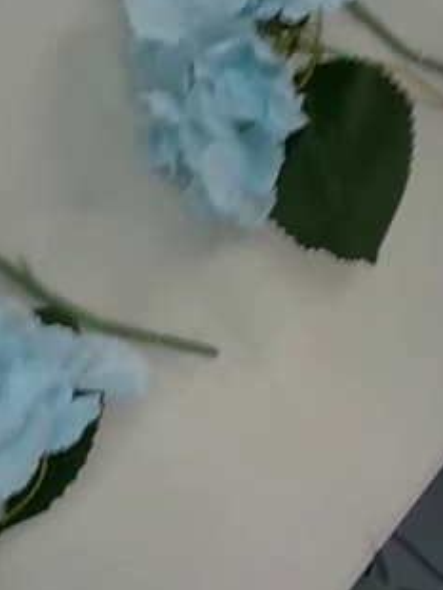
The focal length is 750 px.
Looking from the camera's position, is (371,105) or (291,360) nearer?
(371,105)

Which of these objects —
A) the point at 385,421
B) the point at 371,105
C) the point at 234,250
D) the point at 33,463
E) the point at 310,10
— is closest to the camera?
the point at 33,463

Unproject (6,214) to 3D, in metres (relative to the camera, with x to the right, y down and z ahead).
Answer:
(-0.100, -0.038, 0.339)

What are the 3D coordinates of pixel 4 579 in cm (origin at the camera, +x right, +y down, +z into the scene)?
(-9.7, 12.7, 33.6)

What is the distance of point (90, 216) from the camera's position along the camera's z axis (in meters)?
0.36

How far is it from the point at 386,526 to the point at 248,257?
0.616ft

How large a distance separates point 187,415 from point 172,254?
0.08 metres

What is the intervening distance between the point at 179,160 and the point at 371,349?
0.589 ft

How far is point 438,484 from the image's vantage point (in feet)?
5.48

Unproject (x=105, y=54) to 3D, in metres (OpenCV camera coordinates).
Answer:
(-0.059, -0.123, 0.370)

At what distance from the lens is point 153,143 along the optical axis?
37.8 centimetres

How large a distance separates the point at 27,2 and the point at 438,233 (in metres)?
0.30

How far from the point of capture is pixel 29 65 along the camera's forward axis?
0.35 m

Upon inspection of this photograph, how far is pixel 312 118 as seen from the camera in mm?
359

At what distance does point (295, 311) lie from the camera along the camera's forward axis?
43.6 centimetres

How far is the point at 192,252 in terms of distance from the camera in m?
0.40

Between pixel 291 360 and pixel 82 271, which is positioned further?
pixel 291 360

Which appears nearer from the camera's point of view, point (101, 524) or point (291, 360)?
point (101, 524)

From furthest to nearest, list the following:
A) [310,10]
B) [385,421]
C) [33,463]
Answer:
[385,421] → [310,10] → [33,463]

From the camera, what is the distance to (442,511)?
5.500 ft

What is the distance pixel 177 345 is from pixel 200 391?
28 mm

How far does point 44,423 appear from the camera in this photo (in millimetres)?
261

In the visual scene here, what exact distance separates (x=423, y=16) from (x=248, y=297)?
245 millimetres
